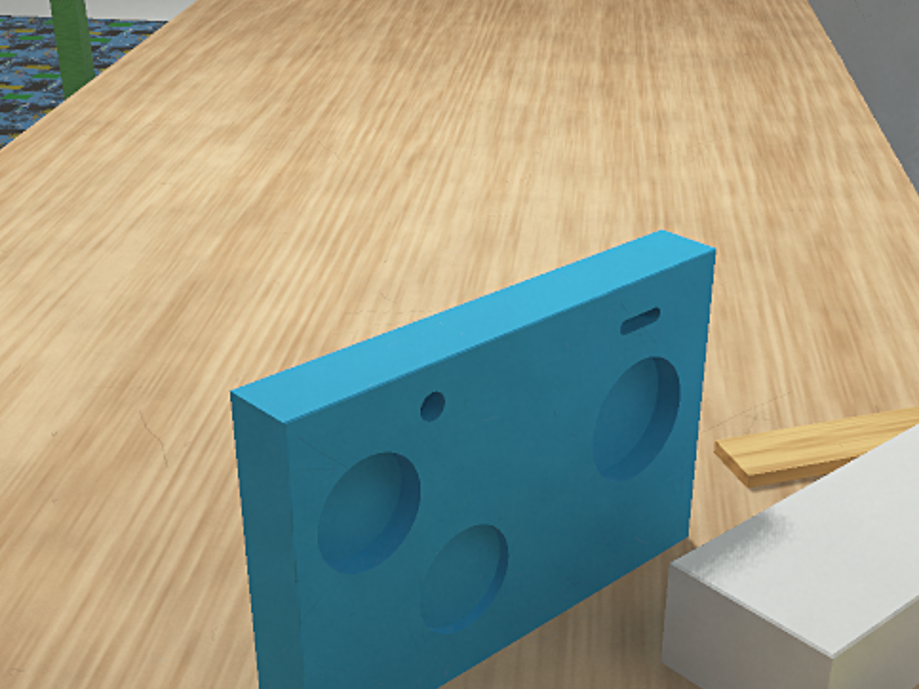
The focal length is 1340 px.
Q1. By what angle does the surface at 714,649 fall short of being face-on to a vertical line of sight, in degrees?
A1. 90

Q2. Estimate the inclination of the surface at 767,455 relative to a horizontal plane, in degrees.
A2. 0

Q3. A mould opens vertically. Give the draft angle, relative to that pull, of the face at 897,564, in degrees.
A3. 90

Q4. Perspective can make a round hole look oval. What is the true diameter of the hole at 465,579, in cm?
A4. 3.7

